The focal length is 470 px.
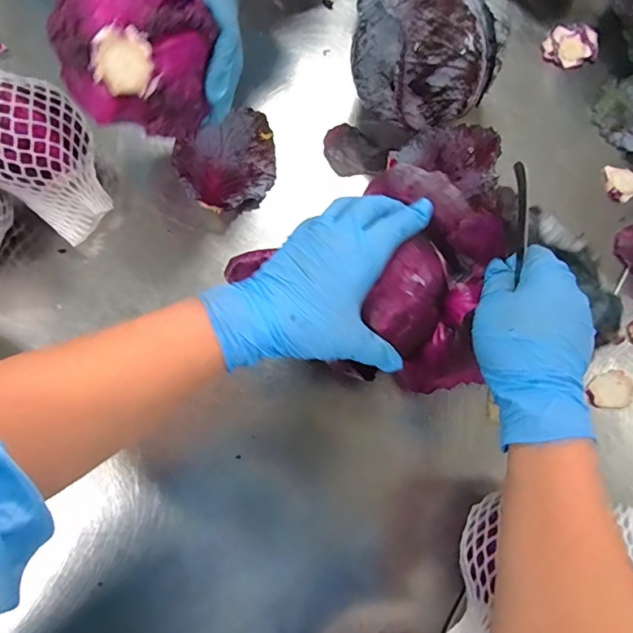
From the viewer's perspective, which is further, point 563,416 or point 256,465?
point 256,465

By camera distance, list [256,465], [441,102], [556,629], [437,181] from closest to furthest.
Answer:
1. [556,629]
2. [437,181]
3. [441,102]
4. [256,465]

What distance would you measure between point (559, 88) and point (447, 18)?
0.231 metres

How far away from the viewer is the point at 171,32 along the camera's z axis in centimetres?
35.3

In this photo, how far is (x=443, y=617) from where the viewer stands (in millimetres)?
422

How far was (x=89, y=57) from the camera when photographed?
1.124 ft

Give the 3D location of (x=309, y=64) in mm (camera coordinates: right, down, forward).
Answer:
(-10, -389, 726)

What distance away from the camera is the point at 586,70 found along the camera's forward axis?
0.552m

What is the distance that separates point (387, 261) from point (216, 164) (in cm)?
25.8

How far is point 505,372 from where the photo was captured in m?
0.311

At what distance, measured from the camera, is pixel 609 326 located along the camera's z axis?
390mm

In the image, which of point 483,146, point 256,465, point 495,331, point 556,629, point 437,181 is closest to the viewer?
point 556,629

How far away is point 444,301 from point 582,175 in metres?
0.288

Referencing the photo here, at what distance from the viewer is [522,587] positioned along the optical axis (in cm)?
25.9

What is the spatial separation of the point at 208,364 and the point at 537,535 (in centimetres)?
21.9

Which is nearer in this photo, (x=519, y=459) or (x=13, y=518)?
(x=13, y=518)

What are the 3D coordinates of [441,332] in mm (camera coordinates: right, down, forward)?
(103, 13, 386)

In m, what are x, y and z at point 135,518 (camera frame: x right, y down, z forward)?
(-0.167, 0.186, 0.434)

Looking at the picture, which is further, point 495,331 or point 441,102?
point 441,102

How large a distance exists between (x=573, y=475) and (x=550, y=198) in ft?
1.158

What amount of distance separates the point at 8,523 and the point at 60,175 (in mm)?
326

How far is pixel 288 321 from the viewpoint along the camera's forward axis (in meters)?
0.311

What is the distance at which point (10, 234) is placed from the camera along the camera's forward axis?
0.487 metres
